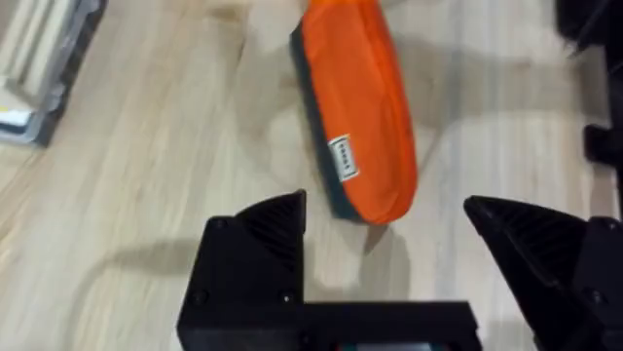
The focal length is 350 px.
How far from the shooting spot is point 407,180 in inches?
10.77

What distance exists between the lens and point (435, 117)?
393 mm

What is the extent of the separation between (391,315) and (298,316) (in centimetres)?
2.8

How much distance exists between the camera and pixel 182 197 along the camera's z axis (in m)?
0.32

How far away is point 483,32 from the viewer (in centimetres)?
44.1

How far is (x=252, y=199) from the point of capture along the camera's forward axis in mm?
331

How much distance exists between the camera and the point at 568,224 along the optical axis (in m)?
0.17

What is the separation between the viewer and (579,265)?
146mm

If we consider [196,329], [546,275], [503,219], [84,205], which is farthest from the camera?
[84,205]

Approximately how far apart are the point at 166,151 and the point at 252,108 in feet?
0.30

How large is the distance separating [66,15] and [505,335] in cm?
48.7

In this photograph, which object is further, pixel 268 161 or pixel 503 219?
pixel 268 161

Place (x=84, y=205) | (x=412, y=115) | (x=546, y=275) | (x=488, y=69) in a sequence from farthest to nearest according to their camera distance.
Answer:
(x=488, y=69), (x=412, y=115), (x=84, y=205), (x=546, y=275)

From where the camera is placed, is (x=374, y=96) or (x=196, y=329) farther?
(x=374, y=96)

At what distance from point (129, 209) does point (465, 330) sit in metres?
0.29

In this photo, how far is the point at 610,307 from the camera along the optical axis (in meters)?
0.13

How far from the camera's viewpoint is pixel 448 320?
101mm

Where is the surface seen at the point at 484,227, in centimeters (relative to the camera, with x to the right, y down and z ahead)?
(9.4, 2.6, 18.9)

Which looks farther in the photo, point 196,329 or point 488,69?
point 488,69

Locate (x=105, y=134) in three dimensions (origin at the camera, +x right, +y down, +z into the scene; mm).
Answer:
(-185, -41, 323)

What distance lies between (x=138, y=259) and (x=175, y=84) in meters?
0.17

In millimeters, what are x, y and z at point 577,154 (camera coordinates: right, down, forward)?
(314, -29, 412)

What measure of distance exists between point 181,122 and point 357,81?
0.558ft
